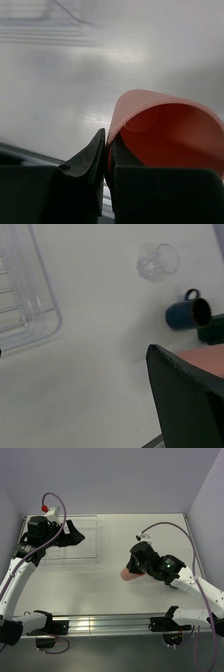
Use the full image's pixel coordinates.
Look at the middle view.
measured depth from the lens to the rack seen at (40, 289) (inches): 18.0
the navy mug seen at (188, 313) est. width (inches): 3.7
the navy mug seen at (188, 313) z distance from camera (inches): 20.7
